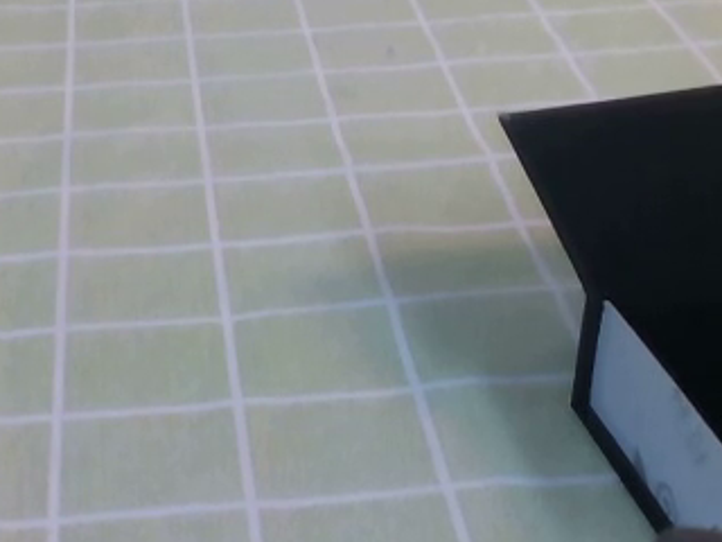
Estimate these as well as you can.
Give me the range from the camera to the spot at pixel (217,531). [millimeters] 318 millimeters
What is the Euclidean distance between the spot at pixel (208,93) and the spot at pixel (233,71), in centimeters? 2.0 centimeters
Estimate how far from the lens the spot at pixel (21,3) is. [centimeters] 59.2 centimeters
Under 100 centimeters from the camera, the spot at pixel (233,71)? yes
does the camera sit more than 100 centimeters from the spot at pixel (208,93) no
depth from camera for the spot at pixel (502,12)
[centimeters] 58.3 centimeters
